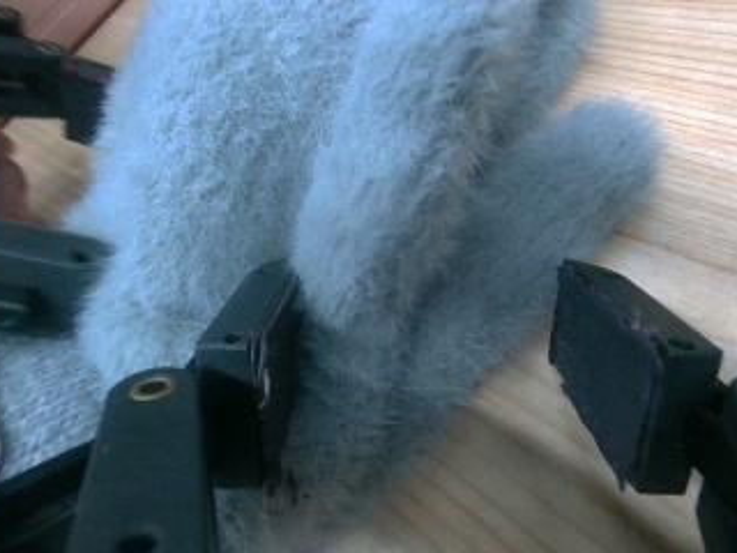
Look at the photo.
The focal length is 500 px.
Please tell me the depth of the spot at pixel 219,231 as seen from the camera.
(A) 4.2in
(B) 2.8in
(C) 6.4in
A
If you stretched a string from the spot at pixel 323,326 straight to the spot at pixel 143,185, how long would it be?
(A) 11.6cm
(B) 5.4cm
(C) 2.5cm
B
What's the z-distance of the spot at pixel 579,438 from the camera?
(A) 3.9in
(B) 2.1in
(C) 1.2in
A
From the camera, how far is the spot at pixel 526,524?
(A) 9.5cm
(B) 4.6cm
A
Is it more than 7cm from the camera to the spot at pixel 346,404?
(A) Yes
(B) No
A
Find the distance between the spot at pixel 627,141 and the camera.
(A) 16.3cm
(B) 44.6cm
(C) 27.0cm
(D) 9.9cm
D
